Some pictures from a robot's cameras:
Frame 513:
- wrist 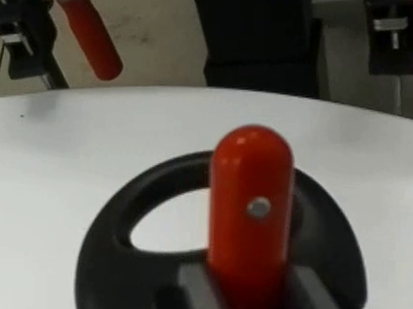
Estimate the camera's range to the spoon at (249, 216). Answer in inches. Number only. 6
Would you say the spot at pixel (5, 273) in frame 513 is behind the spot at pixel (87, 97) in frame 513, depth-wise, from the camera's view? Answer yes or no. No.
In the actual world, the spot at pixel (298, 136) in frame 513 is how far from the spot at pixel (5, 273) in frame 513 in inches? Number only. 6
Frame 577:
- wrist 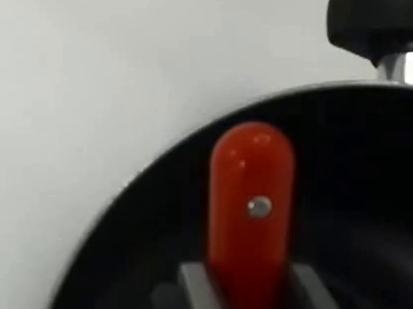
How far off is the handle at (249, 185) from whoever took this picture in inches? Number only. 6
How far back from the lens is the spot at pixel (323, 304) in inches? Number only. 6
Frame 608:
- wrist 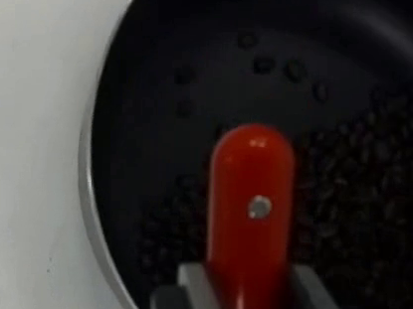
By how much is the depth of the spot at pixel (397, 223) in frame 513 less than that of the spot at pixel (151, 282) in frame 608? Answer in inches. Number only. 2
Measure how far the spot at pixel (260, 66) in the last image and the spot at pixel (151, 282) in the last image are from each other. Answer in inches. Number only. 5
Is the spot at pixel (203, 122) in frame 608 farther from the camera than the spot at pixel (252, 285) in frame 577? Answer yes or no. Yes.
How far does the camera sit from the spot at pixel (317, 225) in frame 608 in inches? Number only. 16
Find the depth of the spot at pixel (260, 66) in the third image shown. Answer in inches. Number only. 17
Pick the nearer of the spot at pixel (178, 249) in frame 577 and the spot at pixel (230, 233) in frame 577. spot at pixel (230, 233) in frame 577
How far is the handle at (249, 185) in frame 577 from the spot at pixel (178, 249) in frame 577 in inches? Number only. 6
